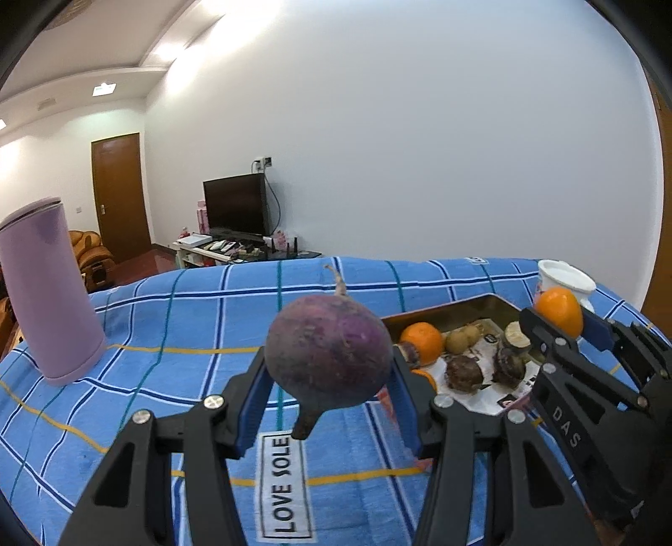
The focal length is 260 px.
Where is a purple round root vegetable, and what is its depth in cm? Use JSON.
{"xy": [327, 351], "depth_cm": 8.2}
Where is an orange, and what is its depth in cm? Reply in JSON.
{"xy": [425, 338], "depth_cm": 24.0}
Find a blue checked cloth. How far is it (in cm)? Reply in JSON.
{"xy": [365, 484], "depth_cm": 14.0}
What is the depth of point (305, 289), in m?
0.33
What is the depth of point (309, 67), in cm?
118.1
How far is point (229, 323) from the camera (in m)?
0.30
